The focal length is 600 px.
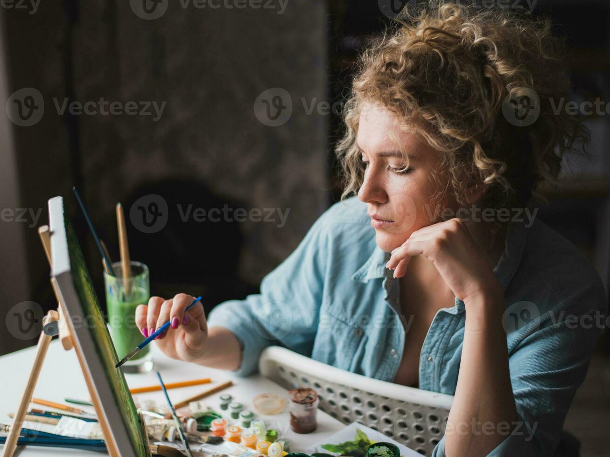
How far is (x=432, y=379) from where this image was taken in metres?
1.23

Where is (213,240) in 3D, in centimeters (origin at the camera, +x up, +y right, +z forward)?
(-6, -44, 286)

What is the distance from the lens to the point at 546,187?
257 centimetres

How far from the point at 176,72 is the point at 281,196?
2.43ft

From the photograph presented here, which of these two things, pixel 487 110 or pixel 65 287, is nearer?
pixel 65 287

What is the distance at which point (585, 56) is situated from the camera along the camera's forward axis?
252 cm

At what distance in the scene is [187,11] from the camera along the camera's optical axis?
2.64 meters

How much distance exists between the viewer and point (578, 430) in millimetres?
2280

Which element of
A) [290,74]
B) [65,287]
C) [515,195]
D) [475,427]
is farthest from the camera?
[290,74]

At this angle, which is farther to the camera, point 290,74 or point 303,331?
point 290,74

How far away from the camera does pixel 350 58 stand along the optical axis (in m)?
2.58

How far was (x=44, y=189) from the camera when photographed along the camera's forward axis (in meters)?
2.24

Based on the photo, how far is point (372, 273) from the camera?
4.28 ft

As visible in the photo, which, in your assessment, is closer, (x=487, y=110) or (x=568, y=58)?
(x=487, y=110)

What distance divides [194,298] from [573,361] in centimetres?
70

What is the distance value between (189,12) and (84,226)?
3.44ft

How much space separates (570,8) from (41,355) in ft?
8.34

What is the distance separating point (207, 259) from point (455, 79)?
1952 millimetres

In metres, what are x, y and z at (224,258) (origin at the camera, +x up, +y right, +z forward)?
(-0.15, -0.39, 2.89)

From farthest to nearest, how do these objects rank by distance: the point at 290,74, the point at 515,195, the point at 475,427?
the point at 290,74, the point at 515,195, the point at 475,427

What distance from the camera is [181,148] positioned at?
9.21ft

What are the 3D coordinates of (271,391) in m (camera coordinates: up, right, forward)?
(-0.32, -0.07, 1.16)

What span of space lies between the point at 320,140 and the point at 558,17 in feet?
3.68
